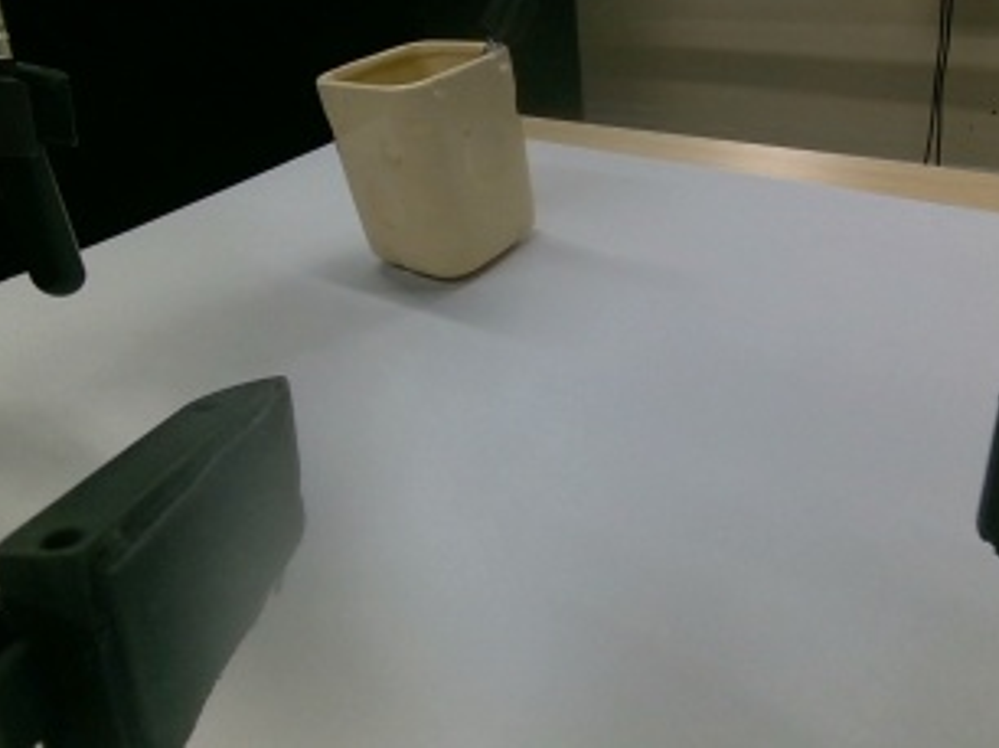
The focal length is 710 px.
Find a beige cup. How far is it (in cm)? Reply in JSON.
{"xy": [419, 102], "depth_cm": 33.2}
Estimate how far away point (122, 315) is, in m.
0.418
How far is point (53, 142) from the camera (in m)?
0.236
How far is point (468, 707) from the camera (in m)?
0.196
